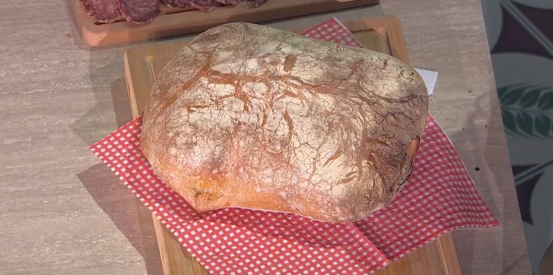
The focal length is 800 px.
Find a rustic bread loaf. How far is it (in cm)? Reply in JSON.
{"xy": [282, 124], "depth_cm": 94.8}
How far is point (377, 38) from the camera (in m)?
1.155
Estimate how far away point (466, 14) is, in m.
1.218
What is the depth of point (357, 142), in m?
0.947
